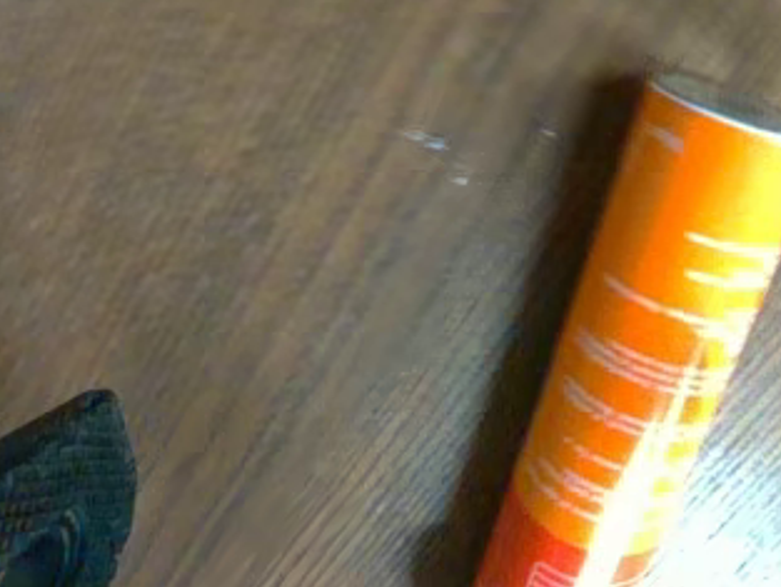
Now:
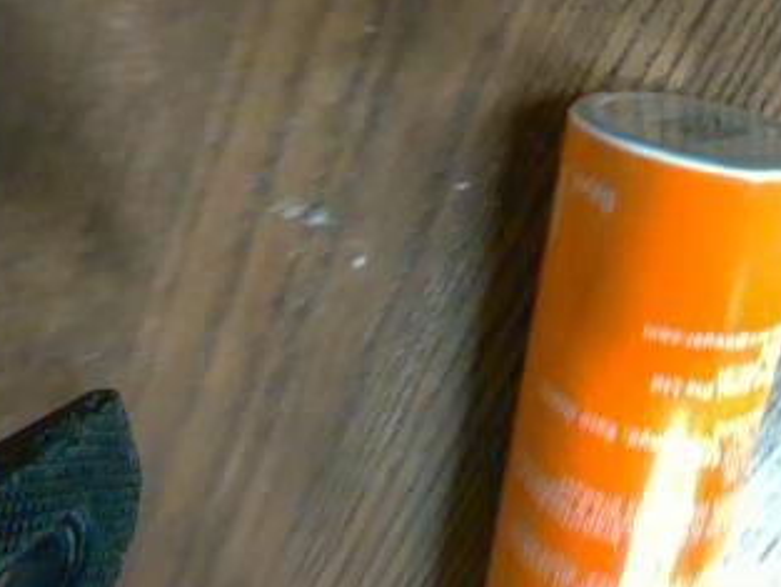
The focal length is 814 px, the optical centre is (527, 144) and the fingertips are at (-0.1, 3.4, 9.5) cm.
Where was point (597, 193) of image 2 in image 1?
[667, 138]
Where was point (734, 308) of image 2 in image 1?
[751, 232]
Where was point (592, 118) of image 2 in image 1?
[666, 87]
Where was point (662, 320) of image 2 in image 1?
[702, 234]
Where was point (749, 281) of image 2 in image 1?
[763, 214]
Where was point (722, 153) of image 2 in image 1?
[758, 123]
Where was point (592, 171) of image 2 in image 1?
[665, 123]
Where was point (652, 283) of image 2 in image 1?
[698, 208]
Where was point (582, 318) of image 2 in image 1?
[642, 231]
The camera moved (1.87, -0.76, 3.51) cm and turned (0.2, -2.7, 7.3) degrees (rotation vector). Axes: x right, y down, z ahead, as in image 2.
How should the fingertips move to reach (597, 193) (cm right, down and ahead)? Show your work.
Same point in image 1: (667, 138)
Lens distortion: small
Corrected for the turn = (667, 138) rotated by (-0.2, 2.7, -7.3) degrees = (705, 120)
Disparity in x = 705 - 597 = 108 px
Pixels from centre = 705 - 527 = 178 px
Depth = (focal length · move right - pixels from centre · move ahead) / disparity = (814 · 1.87 - 178 · 3.51) / 108 = (1522.18 - 624.78) / 108 = 897.4 / 108 = 8.3 cm
Right of the camera = (x - centre x) · depth / focal length = (597 - 527) · 8.3 / 814 = 0.7 cm
Down from the camera = (y - centre y) · depth / focal length = (193 - 144) · 8.3 / 814 = 0.5 cm
From the fingertips = (right, down, depth) - fingertips = (0.7, 0.5, 8.3) - (-0.1, 3.4, 9.5) = (0.8, -2.9, -1.2) cm
Is that point where the fingertips would close? no
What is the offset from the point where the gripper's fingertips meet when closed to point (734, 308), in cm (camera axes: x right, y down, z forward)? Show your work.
Same point in image 1: (751, 232)
Lens distortion: small
Corrected for the turn = (751, 232) rotated by (-0.2, 2.7, -7.3) degrees = (803, 204)
Disparity in y = 204 - 308 = -104 px
Pixels from centre = 204 - 144 = 60 px
Depth = (focal length · move down - pixels from centre · move ahead) / disparity = (814 · (-0.76) - 60 · 3.51) / (-104) = (-618.64 - 210.6) / (-104) = -829.24 / (-104) = 8.0 cm
Right of the camera = (x - centre x) · depth / focal length = (734 - 527) · 8.0 / 814 = 2.0 cm
Down from the camera = (y - centre y) · depth / focal length = (308 - 144) · 8.0 / 814 = 1.6 cm
From the fingertips = (right, down, depth) - fingertips = (2.0, 1.6, 8.0) - (-0.1, 3.4, 9.5) = (2.1, -1.8, -1.5) cm
Is that point where the fingertips would close? no
